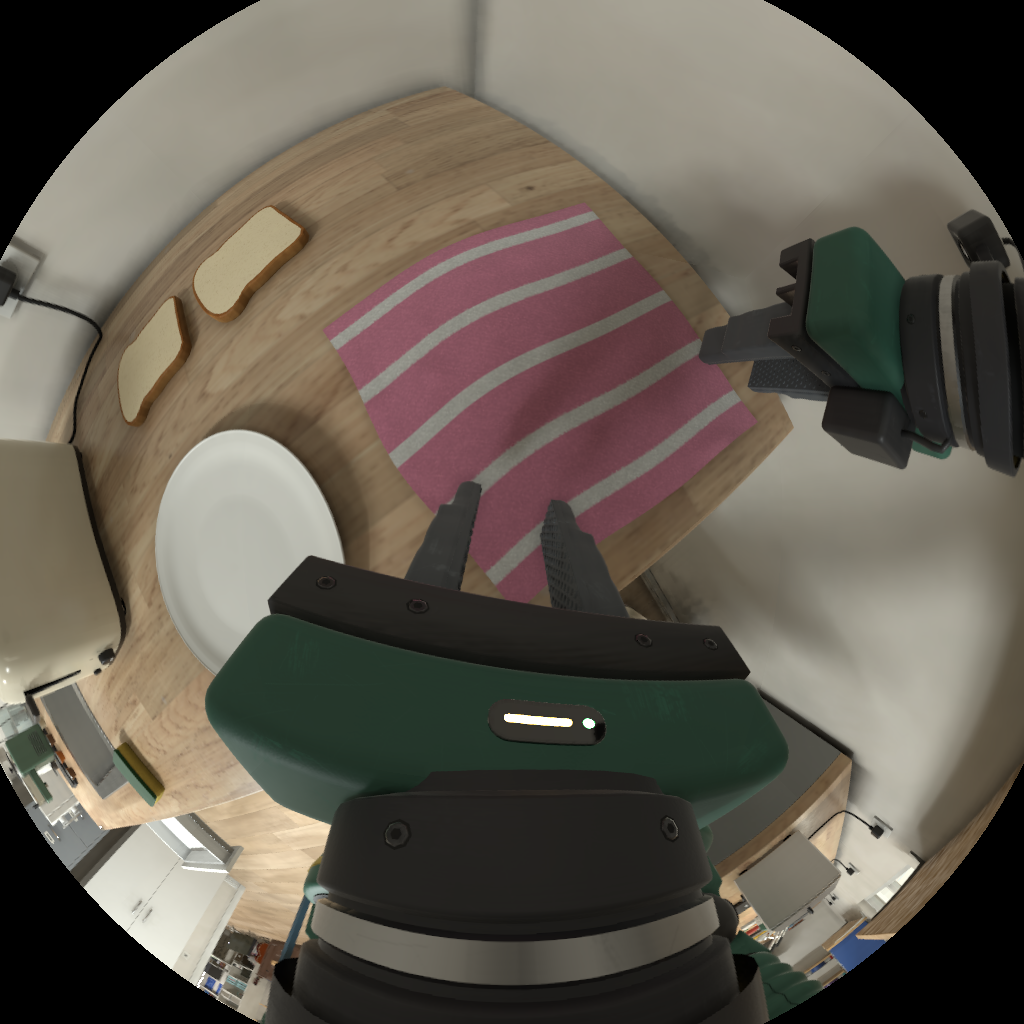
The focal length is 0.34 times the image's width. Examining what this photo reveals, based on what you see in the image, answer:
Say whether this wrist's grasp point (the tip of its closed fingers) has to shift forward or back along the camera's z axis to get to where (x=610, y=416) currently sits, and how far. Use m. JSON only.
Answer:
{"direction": "forward", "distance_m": 0.036}

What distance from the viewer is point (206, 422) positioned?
196 millimetres

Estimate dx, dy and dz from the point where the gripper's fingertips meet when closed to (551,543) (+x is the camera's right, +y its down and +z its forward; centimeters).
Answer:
(1.8, 1.5, -3.0)

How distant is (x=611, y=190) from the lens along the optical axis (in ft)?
0.714

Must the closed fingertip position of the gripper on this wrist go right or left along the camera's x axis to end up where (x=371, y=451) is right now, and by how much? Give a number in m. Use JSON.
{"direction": "left", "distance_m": 0.092}

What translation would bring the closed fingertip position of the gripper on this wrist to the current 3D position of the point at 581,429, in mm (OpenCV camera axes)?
(46, -54, 34)

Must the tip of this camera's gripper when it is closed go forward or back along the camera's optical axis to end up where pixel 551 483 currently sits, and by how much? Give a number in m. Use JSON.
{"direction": "forward", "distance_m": 0.034}

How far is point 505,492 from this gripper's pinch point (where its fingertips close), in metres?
0.034

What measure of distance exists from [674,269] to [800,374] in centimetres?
15.4

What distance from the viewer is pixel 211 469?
0.618 feet

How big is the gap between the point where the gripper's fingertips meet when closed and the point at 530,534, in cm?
3.9

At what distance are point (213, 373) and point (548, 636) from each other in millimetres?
321

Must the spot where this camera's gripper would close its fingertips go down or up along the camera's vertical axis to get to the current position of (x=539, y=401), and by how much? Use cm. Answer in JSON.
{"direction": "up", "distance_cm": 7.2}

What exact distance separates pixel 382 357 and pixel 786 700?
3.448 feet

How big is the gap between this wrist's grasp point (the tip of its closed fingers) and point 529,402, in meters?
0.079

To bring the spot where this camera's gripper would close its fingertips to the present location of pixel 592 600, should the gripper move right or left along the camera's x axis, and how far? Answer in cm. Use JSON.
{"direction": "right", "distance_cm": 2.5}

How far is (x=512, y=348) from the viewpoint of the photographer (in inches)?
8.45

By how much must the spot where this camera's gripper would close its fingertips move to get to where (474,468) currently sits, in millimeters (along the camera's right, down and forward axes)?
(-24, -27, 30)

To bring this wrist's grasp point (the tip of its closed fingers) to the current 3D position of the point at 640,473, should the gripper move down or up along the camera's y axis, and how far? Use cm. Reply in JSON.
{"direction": "up", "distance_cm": 2.6}

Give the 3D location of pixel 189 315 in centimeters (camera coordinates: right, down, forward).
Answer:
(-31.3, -19.1, 18.7)
